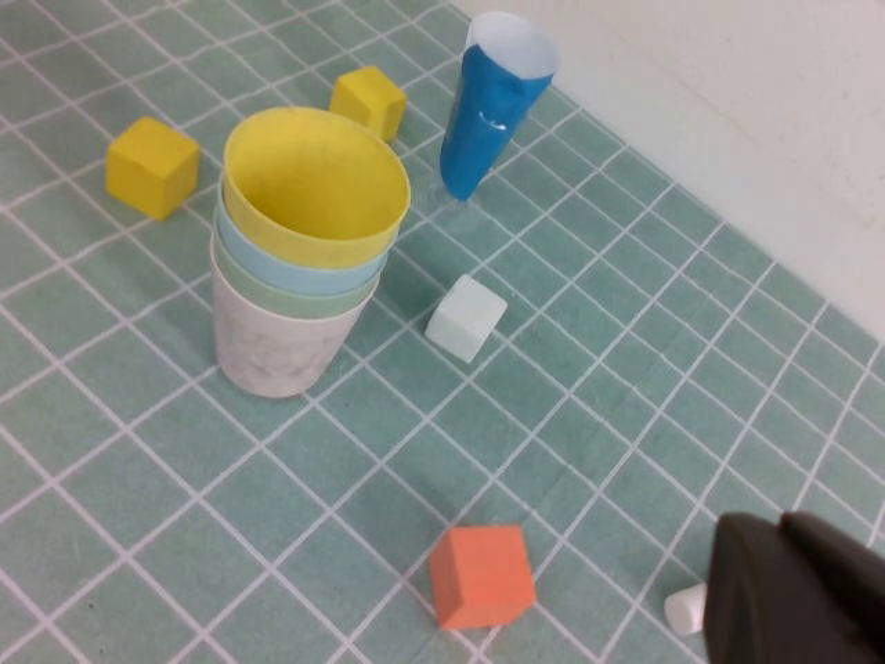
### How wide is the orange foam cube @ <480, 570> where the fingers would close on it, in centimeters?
5.1cm.

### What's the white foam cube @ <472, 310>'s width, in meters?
0.033m.

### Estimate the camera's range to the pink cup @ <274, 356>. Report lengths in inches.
16.2in.

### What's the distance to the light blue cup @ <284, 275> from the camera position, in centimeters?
35.3cm.

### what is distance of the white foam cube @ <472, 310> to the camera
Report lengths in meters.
0.489m.

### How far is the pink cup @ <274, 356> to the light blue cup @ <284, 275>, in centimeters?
6.9cm.

